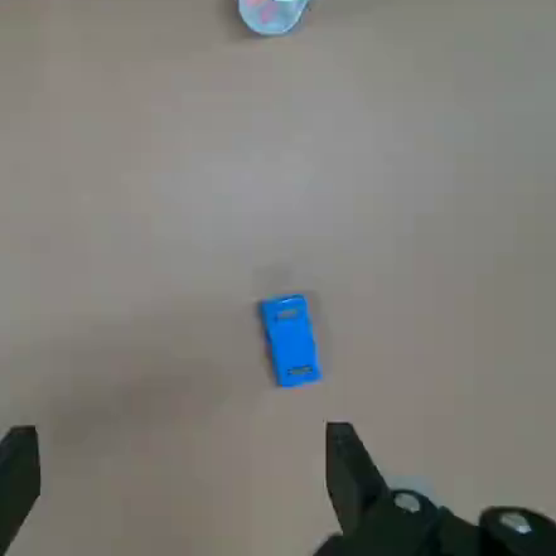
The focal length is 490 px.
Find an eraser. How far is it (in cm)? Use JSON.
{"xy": [289, 341], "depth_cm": 59.5}
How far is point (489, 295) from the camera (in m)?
0.630
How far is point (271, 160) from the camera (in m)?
0.619
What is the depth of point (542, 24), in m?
0.619
